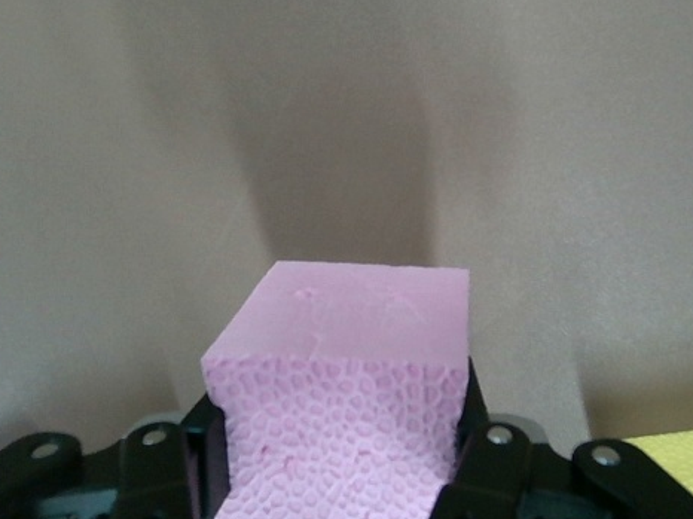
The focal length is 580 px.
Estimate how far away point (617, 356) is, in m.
0.231
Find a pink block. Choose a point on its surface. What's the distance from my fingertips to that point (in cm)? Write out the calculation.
Where the fingertips would meet: at (350, 405), depth ~ 16.4 cm
Pink block: at (338, 371), depth ~ 12.3 cm
Forward = object depth - fingertip depth = 12.3 - 16.4 = -4.1 cm
Right of the fingertips ~ 0.0 cm
Down from the fingertips ~ -2.3 cm
Distance = sqrt(forward**2 + right**2 + down**2) = sqrt((-4.1)**2 + 0.0**2 + (-2.3)**2) = 4.7 cm
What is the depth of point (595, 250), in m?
0.223
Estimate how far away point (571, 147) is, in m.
0.216
